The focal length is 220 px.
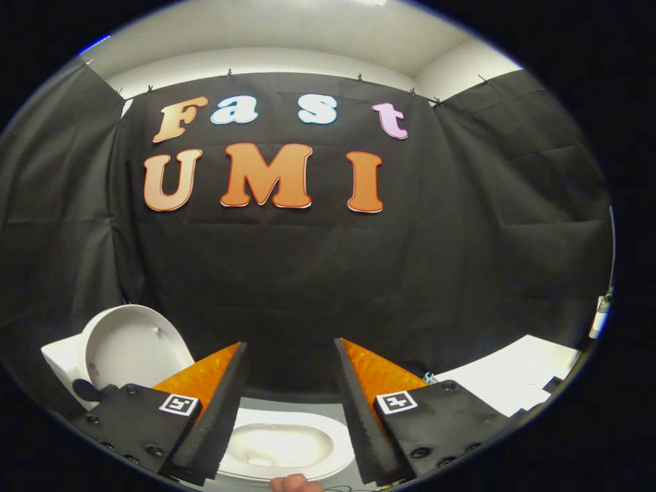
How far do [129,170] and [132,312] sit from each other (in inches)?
45.61

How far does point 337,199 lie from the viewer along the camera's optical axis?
1.034 metres

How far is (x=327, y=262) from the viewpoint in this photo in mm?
1039

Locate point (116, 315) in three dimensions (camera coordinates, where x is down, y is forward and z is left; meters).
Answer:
(0.166, 0.265, 0.423)

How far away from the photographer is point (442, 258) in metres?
1.116

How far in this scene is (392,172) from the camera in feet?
3.554

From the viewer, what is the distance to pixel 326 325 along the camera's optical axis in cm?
105.9

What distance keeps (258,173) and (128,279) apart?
1002 mm

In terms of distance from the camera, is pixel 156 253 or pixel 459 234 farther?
pixel 459 234

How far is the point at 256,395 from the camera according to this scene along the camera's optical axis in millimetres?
1074

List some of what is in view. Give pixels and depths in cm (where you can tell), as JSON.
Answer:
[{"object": "white tank", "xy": [61, 362]}, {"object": "white toilet lid", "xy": [133, 348], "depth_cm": 28.2}]

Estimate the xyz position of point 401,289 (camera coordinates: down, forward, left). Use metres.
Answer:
(0.258, 1.103, -0.396)

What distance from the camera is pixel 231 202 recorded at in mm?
943

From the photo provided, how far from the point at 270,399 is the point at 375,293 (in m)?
1.086

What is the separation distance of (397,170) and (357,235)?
47.6cm

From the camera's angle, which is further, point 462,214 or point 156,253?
point 462,214

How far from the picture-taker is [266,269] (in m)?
0.995
